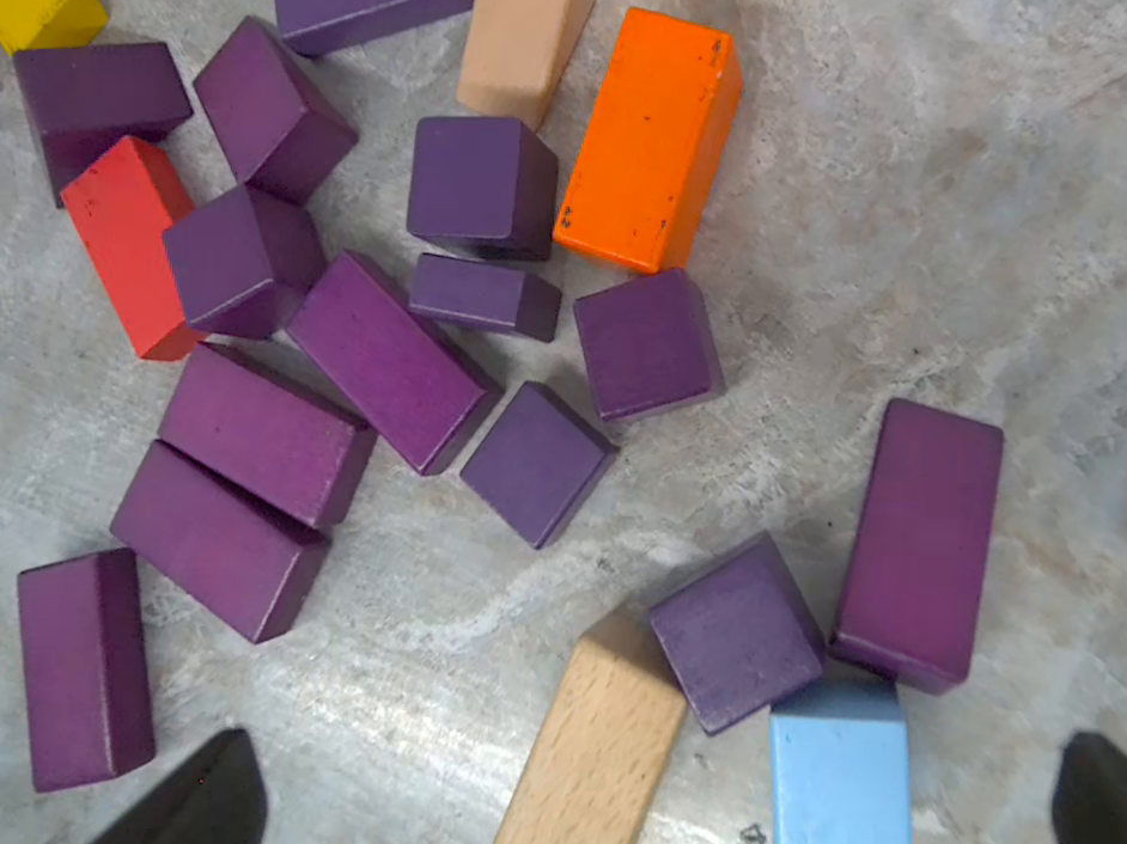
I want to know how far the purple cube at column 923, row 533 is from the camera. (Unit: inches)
I'd estimate 8.1 inches.
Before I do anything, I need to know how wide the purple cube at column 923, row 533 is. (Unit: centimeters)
Something like 3.2 centimeters.
